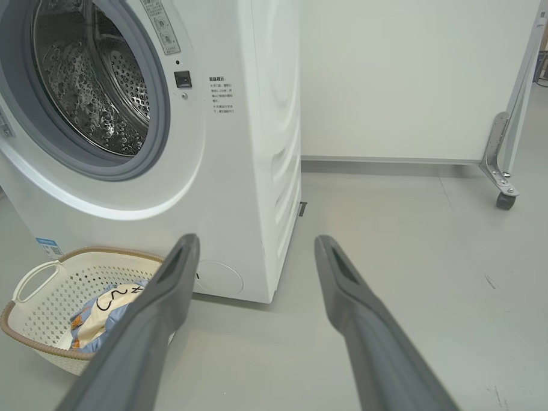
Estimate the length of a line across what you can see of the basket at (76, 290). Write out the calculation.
Physical span ~ 23.0 cm
Endpoints: (34, 349), (108, 248)
Span in pixels = sqrt((108 - 34)**2 + (349 - 248)**2) = 125 px
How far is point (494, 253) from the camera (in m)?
0.674
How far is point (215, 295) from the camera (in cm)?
62.4
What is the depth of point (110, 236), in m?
0.599
